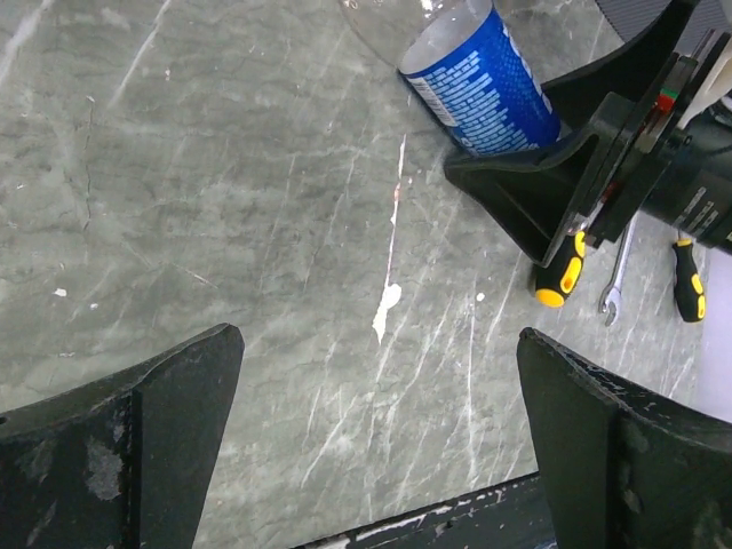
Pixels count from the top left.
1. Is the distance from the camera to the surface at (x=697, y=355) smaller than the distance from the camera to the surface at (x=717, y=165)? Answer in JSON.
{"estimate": false}
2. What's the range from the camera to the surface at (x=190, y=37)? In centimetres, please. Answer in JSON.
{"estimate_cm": 19.7}
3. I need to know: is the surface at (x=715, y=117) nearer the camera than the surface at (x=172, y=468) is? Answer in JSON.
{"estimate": false}
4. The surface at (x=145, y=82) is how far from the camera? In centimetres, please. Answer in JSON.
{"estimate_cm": 18.9}
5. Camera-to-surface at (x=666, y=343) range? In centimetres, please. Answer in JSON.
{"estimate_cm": 55.5}
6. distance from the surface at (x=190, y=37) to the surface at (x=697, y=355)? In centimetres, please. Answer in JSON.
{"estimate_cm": 70.7}
